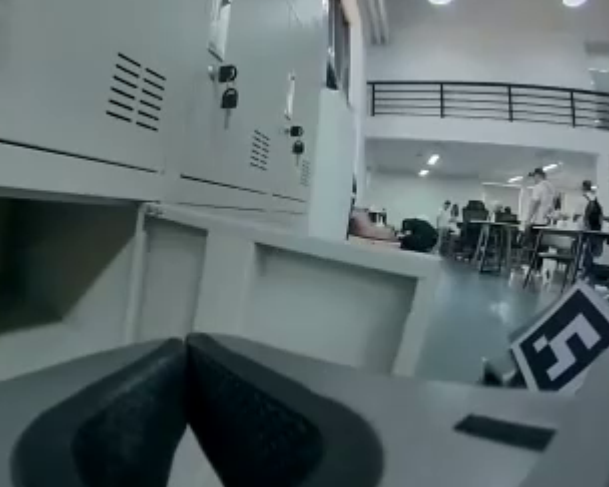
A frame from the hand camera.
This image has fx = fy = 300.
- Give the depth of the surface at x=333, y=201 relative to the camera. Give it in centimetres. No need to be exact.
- Depth: 95cm.
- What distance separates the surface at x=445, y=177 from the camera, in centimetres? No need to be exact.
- Roughly 802cm.
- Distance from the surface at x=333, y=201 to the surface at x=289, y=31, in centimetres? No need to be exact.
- Close to 51cm.
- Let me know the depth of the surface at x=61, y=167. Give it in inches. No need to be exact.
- 7in from the camera.
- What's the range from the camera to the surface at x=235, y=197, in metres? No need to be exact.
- It's roughly 0.44m from the lens.
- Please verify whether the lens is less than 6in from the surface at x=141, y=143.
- no
